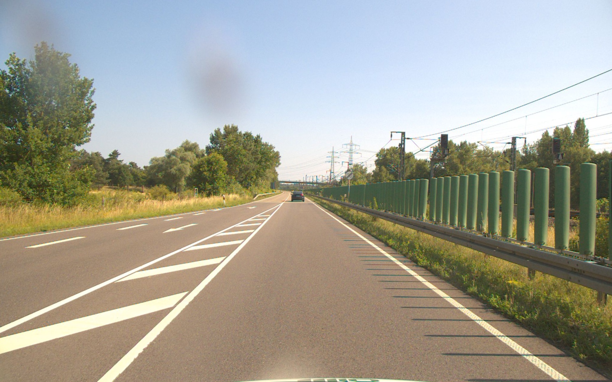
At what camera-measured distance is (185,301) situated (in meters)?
7.00

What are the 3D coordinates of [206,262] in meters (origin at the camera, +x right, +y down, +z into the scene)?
(-2.18, 1.49, 10.70)

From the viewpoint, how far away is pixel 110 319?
19.7 feet

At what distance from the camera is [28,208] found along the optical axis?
72.5ft

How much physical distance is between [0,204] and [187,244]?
11.3 metres

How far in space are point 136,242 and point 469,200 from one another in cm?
929

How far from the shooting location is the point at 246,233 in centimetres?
1774

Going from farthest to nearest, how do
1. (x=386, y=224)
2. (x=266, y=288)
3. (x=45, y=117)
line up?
(x=45, y=117), (x=386, y=224), (x=266, y=288)

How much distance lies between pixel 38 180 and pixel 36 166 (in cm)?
83

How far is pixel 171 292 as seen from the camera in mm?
7662

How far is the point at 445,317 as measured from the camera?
20.8 ft

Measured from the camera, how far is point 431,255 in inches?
449

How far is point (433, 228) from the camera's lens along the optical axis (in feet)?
45.5

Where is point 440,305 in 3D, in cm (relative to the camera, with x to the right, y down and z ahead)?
(175, 152, 696)

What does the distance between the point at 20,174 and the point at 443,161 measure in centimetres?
3656

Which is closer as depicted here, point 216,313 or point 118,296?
point 216,313

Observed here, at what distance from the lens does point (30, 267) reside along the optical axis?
999 cm

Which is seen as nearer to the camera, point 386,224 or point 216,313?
point 216,313

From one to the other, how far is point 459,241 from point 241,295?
5807mm

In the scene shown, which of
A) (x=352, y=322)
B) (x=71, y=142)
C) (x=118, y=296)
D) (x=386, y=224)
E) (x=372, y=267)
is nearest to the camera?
(x=352, y=322)

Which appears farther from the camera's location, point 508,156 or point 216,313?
point 508,156

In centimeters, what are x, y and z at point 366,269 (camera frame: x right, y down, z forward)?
(109, 153, 1012)

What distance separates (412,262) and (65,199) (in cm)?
1993
